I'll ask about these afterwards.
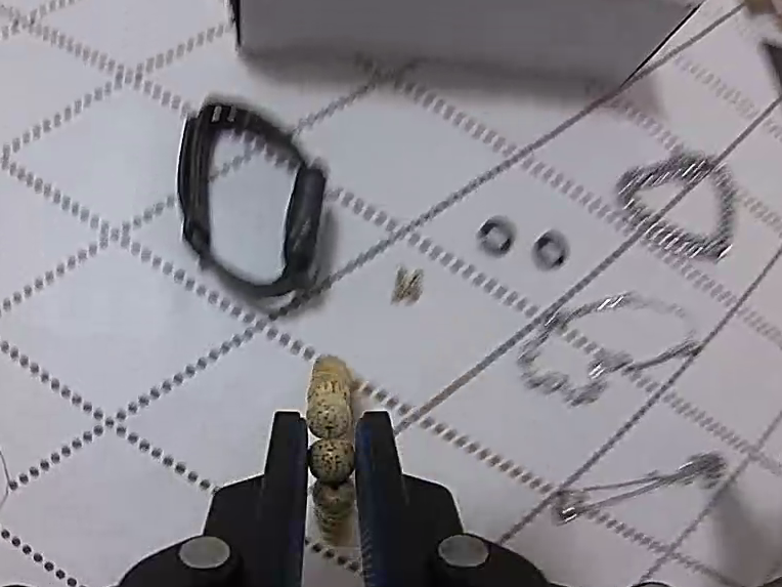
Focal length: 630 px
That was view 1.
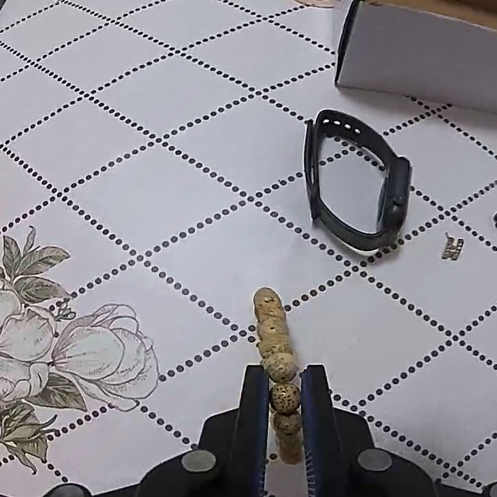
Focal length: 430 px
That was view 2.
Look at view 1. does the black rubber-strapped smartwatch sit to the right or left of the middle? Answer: left
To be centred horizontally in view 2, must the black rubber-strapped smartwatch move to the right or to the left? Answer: left
